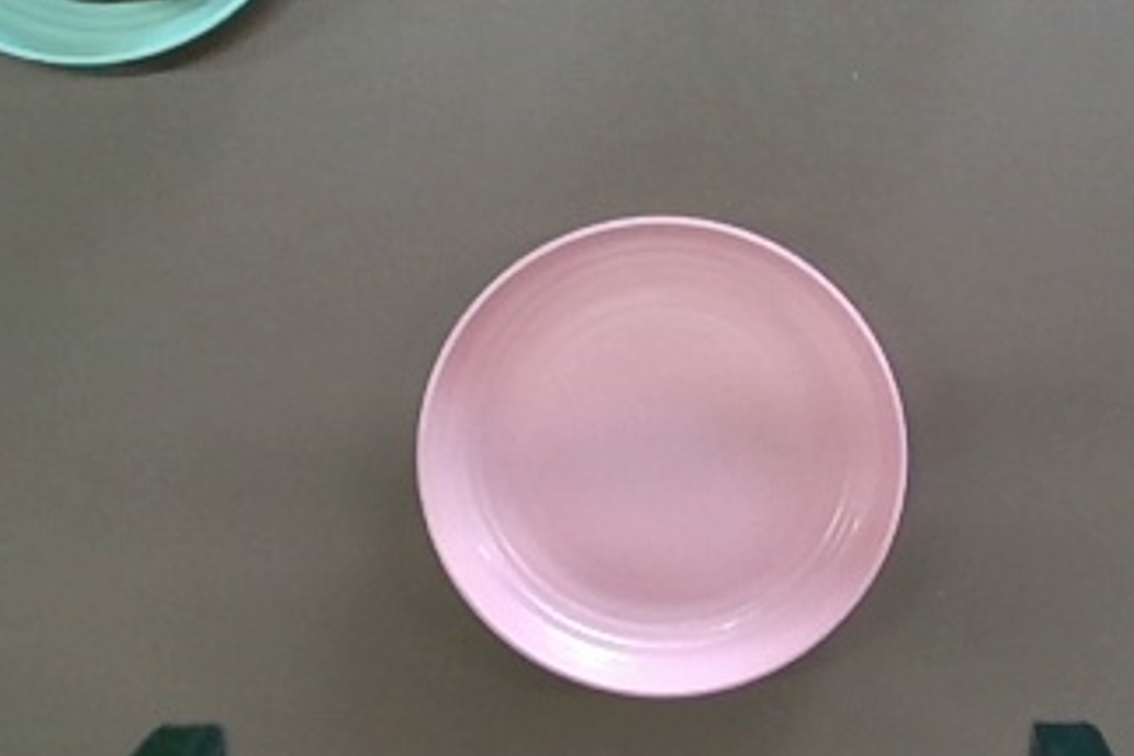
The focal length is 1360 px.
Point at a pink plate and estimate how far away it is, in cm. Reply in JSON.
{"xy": [663, 453], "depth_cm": 56.9}
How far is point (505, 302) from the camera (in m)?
0.548
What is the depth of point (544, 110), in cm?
55.9
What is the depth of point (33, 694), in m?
0.578
